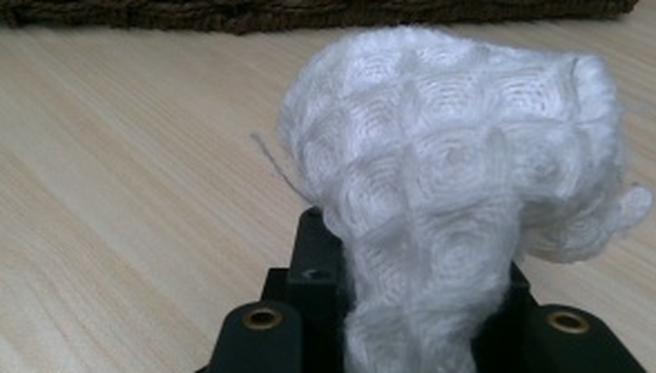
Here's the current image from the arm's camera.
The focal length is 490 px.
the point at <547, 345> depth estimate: 2.5 in
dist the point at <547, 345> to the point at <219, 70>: 7.2 in
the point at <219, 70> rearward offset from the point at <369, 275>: 5.5 in
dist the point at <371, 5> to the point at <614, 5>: 4.5 in
